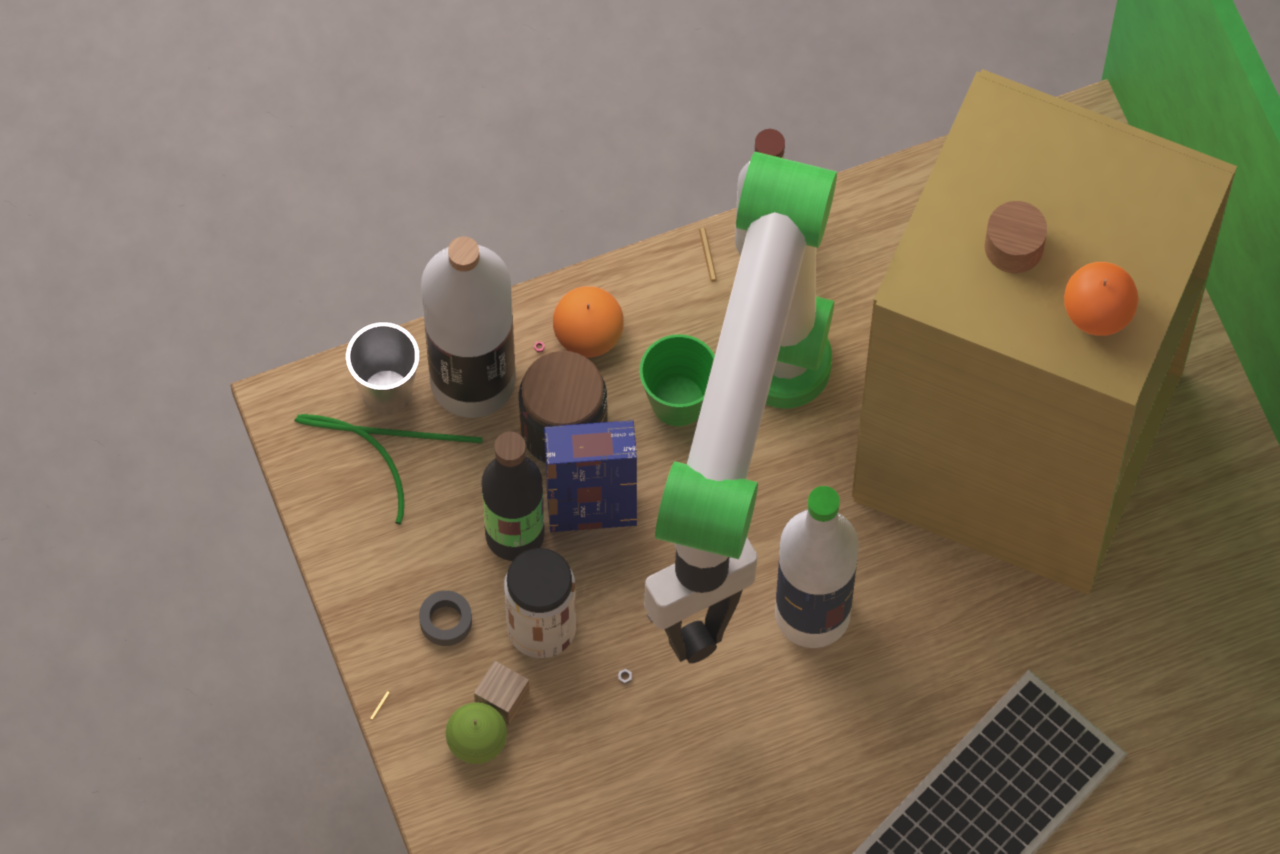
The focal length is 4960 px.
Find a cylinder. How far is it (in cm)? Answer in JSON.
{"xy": [697, 641], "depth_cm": 479.1}
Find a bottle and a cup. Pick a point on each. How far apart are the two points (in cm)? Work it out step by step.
Bottle: pixel (512, 499), depth ≈ 485.4 cm
Cup: pixel (383, 366), depth ≈ 506.1 cm
Gap across the image ≈ 19.0 cm
Depth gap = 506.1 - 485.4 = 20.7 cm
Straight-line distance = sqrt(gap across the image^2 + depth gap^2) = sqrt(19.0^2 + 20.7^2) = 28.1 cm
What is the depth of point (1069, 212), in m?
4.607
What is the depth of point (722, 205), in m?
6.003
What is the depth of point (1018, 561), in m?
4.980
